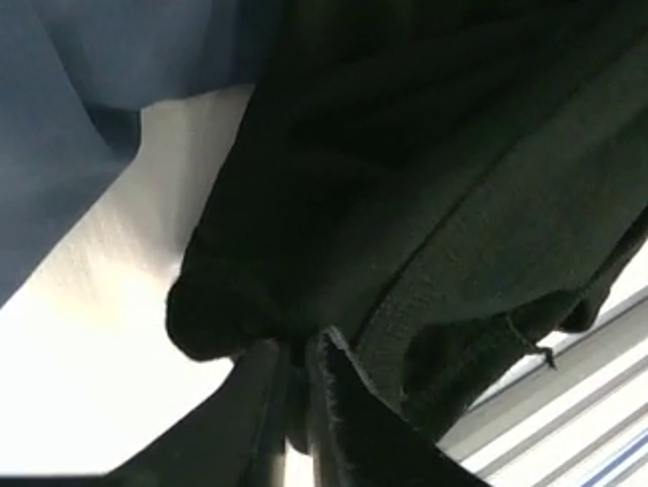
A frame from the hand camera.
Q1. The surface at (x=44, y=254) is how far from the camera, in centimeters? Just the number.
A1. 19.6

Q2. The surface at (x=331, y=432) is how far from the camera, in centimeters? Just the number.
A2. 9.3

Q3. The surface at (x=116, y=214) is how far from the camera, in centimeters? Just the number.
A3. 21.1

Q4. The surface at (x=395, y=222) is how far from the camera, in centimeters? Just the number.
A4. 16.5

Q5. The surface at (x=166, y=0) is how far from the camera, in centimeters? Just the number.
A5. 18.2

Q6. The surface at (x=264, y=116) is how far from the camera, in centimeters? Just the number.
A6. 19.7

